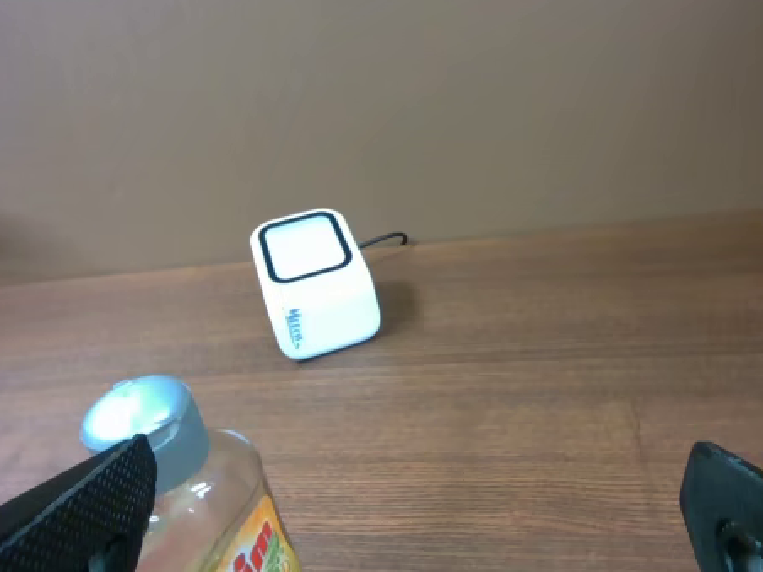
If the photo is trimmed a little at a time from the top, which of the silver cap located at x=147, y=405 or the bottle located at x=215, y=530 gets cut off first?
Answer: the silver cap
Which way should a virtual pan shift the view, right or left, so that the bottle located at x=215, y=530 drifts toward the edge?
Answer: right
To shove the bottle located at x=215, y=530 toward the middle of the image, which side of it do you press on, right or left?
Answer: left
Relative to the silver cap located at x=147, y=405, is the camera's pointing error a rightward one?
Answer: yes
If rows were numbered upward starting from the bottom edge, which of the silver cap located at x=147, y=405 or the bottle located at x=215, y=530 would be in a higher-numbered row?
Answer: the silver cap
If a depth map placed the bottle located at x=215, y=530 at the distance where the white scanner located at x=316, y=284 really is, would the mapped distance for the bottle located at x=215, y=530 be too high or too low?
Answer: too high
